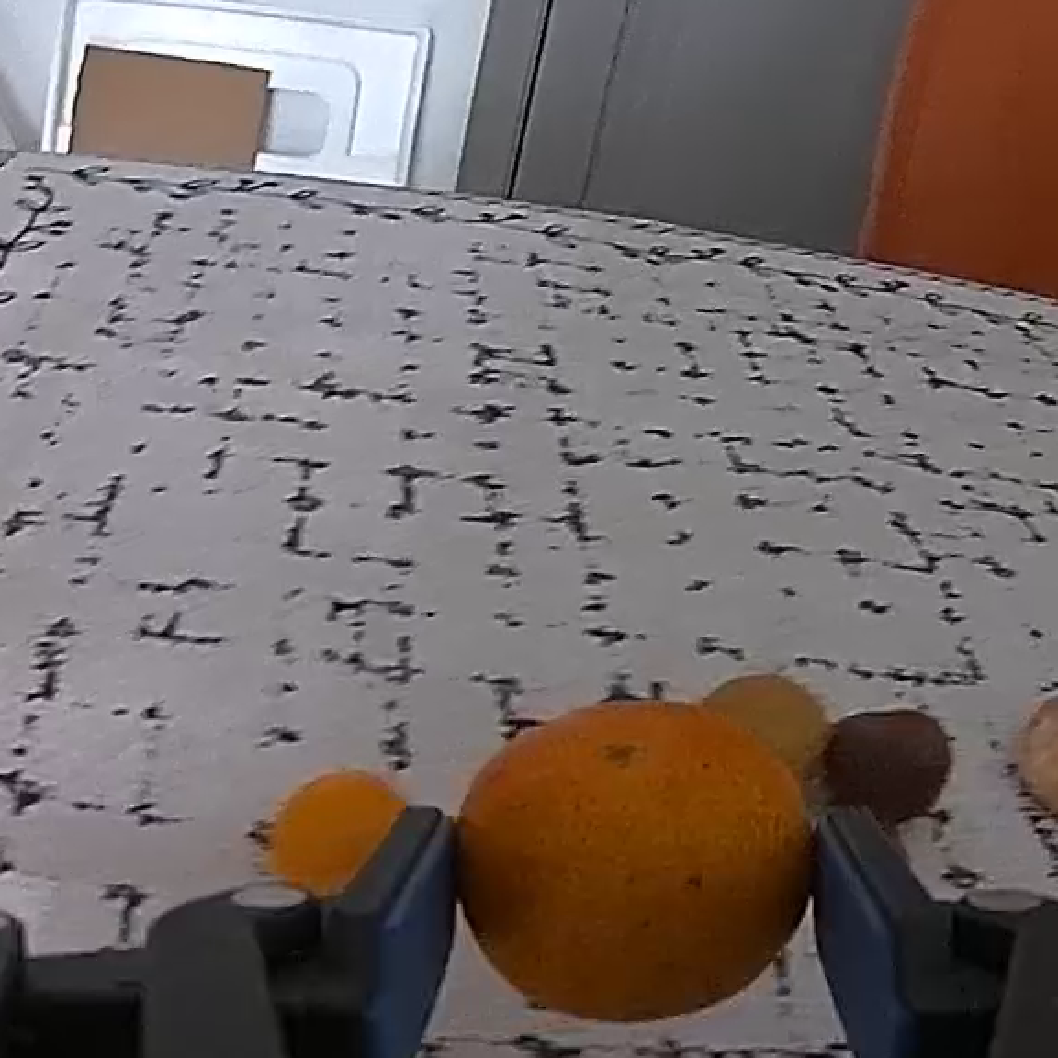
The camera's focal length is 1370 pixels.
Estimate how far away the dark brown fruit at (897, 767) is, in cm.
26.5
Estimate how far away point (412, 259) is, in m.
0.449
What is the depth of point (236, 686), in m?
0.247
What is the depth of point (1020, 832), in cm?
26.8
